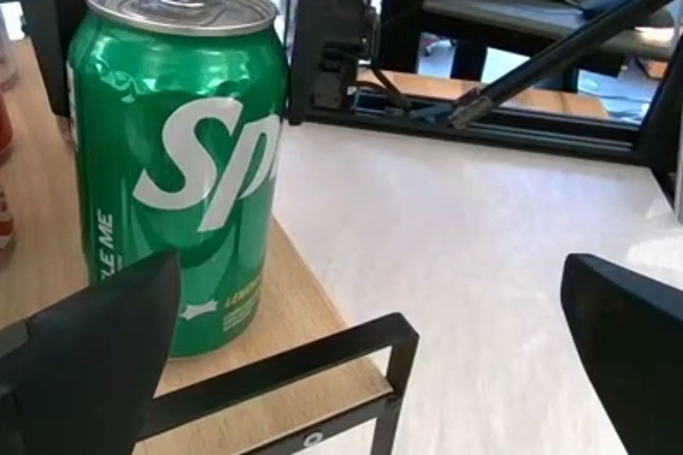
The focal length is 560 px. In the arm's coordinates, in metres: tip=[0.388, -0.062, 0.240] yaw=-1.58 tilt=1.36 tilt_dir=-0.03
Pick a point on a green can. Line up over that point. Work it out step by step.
Green can: at (178, 161)
Where the gripper would land: below the image
Offset right in the image ~ -0.043 m
Offset up in the image ~ 0.051 m
Image right, in the arm's axes = (cos(yaw), sin(yaw)) = (cos(-1.58), sin(-1.58)) = (-0.009, -1.000)
Image up, in the arm's axes = (-sin(yaw), cos(yaw)) = (1.000, -0.009)
Move = offset right * image right + offset up * image up = -0.043 * (-0.009, -1.000) + 0.051 * (1.000, -0.009) = (0.051, 0.043) m
Target = tip + move = (0.388, -0.062) + (0.051, 0.043) = (0.439, -0.019) m
Distance to move = sqrt(0.051**2 + 0.043**2) = 0.067 m
Lined up already (within 0.02 m)? 0.067 >= 0.02, so no
